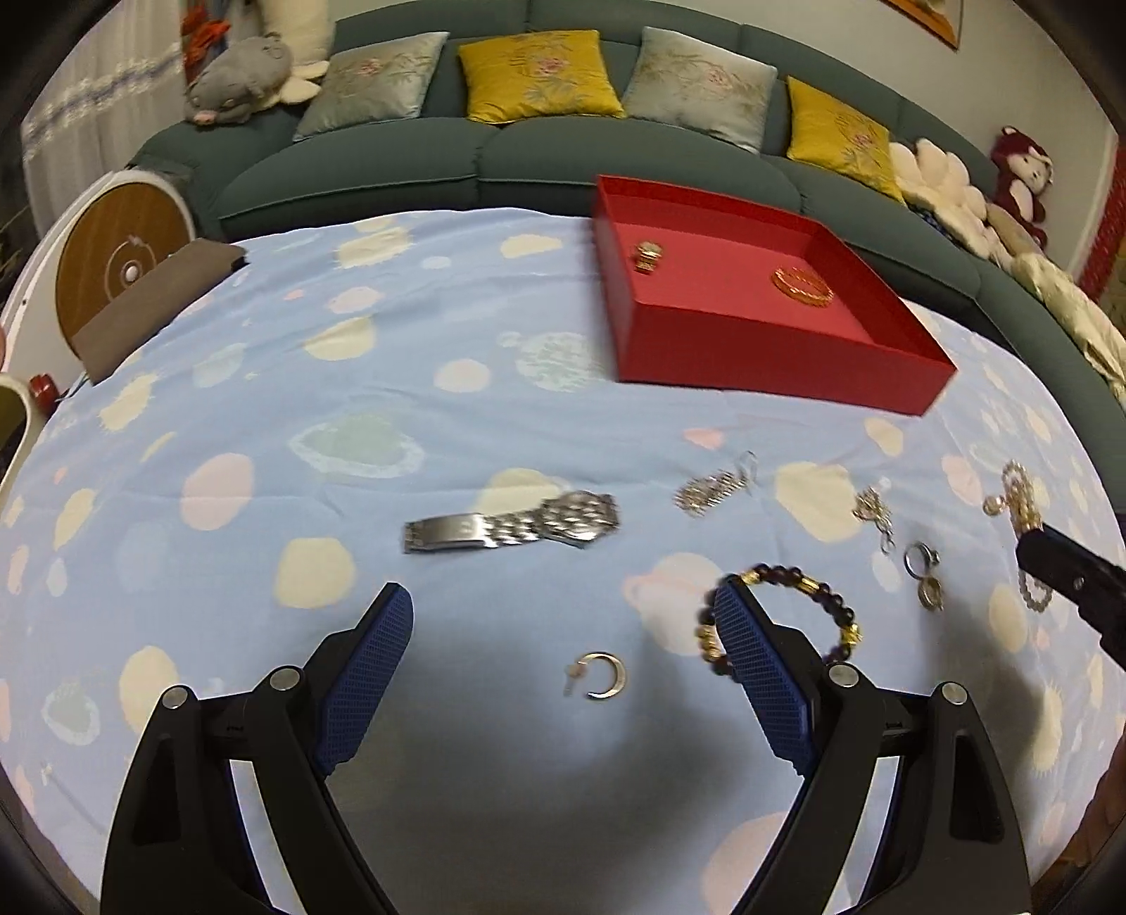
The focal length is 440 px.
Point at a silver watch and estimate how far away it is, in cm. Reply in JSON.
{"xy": [576, 519], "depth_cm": 17.2}
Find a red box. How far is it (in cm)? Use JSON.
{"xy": [709, 319], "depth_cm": 19.1}
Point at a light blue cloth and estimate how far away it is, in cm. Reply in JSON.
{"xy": [209, 512], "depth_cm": 15.6}
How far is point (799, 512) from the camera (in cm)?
18.4
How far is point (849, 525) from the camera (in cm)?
18.1
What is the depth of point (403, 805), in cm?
10.3
